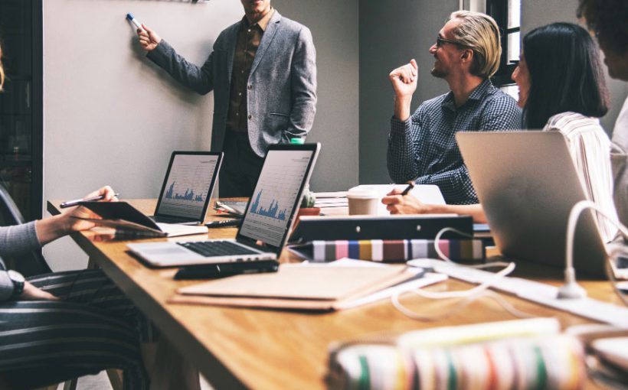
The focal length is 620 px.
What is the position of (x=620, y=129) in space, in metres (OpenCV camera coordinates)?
(0.71, -0.15, 1.44)

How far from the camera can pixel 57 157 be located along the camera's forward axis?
116 inches

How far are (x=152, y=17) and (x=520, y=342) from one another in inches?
118

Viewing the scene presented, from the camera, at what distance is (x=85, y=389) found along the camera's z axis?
225cm

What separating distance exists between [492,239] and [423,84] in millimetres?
2950

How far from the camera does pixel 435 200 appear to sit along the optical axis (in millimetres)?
1720

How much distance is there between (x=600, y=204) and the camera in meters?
1.15

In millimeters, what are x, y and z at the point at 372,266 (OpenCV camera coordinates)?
(87, 106, 925)

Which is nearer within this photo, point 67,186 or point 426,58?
point 67,186

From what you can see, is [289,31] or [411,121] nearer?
[411,121]

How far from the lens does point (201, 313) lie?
2.34 ft

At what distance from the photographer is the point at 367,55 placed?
15.7ft

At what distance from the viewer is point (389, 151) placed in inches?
97.7

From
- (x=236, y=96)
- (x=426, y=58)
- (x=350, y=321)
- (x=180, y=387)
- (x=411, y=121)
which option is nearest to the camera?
(x=350, y=321)

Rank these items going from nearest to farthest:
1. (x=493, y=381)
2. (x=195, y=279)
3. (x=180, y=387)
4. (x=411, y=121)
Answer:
(x=493, y=381)
(x=195, y=279)
(x=180, y=387)
(x=411, y=121)

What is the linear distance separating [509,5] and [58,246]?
9.02ft

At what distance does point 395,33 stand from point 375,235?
356cm

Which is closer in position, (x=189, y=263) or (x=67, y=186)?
(x=189, y=263)

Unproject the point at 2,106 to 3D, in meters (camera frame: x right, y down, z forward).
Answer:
(-1.54, -0.44, 3.08)

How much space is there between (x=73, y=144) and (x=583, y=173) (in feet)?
8.04

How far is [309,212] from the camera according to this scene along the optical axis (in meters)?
1.38

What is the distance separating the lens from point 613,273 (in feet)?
3.00

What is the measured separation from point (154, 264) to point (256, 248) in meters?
0.20
